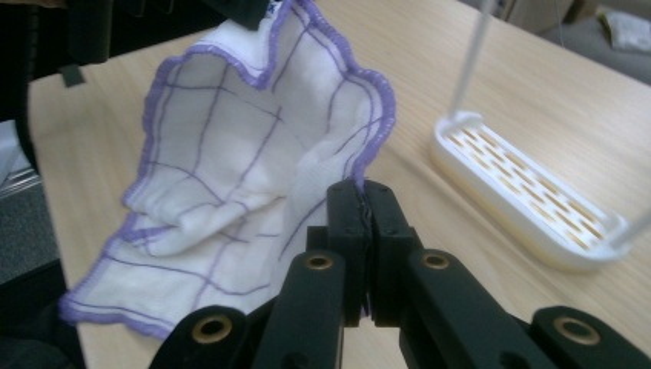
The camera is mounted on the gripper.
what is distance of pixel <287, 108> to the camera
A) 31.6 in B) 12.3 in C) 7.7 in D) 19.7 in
C
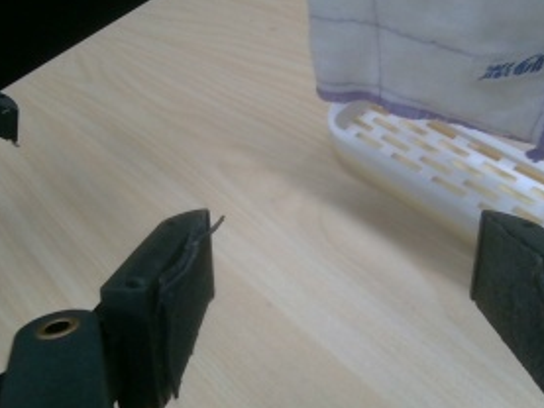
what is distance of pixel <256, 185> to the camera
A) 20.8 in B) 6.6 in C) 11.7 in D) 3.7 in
C
